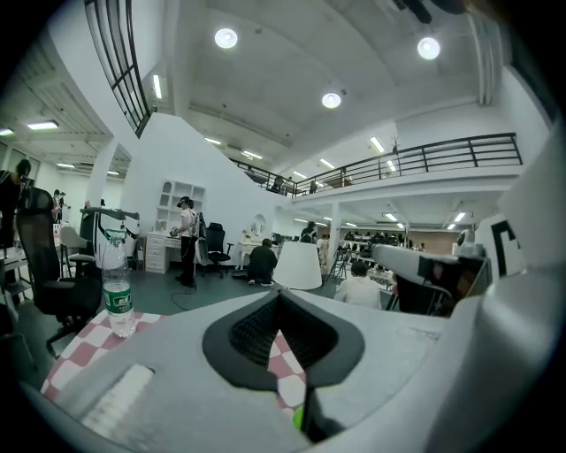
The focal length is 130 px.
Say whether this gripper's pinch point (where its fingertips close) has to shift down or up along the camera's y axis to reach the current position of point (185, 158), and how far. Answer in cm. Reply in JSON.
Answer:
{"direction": "up", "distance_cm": 157.2}

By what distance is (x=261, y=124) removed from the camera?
5420 millimetres

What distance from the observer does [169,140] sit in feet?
7.67

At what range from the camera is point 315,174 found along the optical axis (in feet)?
28.28

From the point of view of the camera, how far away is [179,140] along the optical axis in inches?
97.36

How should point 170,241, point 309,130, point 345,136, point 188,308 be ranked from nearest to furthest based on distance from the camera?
point 188,308, point 170,241, point 345,136, point 309,130

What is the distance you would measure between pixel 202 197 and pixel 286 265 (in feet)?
9.69

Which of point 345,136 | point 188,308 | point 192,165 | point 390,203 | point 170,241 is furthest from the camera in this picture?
point 345,136

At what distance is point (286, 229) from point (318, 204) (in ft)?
9.46

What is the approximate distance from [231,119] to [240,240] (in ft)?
17.97

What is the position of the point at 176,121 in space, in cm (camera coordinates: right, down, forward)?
(-254.0, -255.0, 235.8)

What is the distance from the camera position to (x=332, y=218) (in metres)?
4.08

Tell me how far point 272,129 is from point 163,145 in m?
5.01

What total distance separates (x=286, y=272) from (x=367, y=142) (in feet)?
21.64

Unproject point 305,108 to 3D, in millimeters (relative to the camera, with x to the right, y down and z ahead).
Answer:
(1035, -4384, 4106)

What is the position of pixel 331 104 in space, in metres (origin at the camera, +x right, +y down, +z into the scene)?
(1.502, -3.381, 2.913)

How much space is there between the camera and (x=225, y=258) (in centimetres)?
269.8

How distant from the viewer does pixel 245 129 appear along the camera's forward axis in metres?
5.74

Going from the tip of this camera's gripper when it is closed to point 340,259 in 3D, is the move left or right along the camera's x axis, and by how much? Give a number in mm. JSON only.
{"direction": "right", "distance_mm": 1849}

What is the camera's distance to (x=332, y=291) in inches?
105.98

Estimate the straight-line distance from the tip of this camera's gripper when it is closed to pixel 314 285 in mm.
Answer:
443

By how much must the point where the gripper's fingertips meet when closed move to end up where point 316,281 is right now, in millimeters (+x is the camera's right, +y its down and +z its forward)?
(143, 179, 389)

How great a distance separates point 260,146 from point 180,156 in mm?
5472

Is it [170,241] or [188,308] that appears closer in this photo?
[188,308]

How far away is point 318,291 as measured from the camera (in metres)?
2.66

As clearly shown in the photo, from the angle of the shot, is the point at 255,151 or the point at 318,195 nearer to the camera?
the point at 318,195

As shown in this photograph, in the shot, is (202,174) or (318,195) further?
(318,195)
